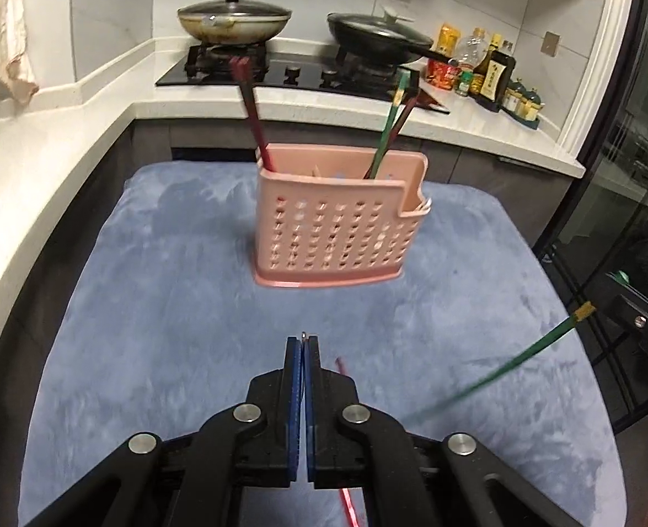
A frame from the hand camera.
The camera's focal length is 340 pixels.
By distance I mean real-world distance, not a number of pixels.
Query: how far apart the spot at pixel (180,415) and the spot at pixel (352,367)
Reply in plain English.
Result: Just about 17.5 cm.
Query: how far apart the spot at pixel (439,44) and the spot at pixel (567,378)
Reply in plain English.
Result: Just about 123.0 cm.
Query: how far apart the spot at pixel (25,244) and the spot at pixel (288,72)
Reply in plain English.
Result: Just about 69.4 cm.
Query: How do the spot at pixel (180,415) and the spot at pixel (567,378) compare, which is closer to the camera? Reply in plain English.
Result: The closer one is the spot at pixel (180,415).
